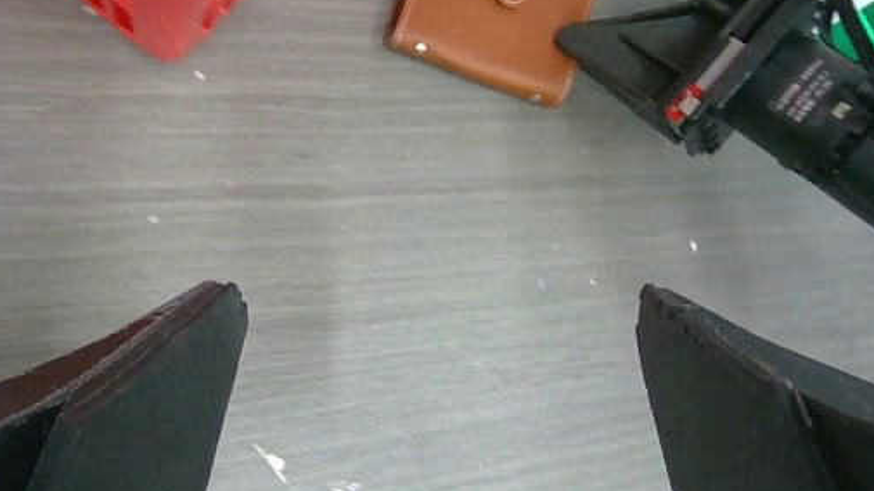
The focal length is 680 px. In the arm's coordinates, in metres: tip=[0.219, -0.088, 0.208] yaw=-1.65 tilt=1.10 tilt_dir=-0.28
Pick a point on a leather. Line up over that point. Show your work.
Leather: at (480, 11)
Going straight down, the gripper lands at: (292, 319)
Offset right in the image ≈ 0.089 m
Offset up in the image ≈ 0.166 m
Image right, in the arm's axes = (cos(yaw), sin(yaw)) = (cos(-1.65), sin(-1.65)) = (-0.079, -0.997)
Image up, in the arm's axes = (-sin(yaw), cos(yaw)) = (0.997, -0.079)
Move = offset right × image right + offset up × image up = 0.089 × (-0.079, -0.997) + 0.166 × (0.997, -0.079) = (0.158, -0.102) m
Goal = tip + move = (0.219, -0.088) + (0.158, -0.102) = (0.377, -0.190) m
Length of the move = √(0.158² + (-0.102)²) = 0.188 m
Lined up to begin with (within 0.02 m)? 0.188 ≥ 0.02, so no
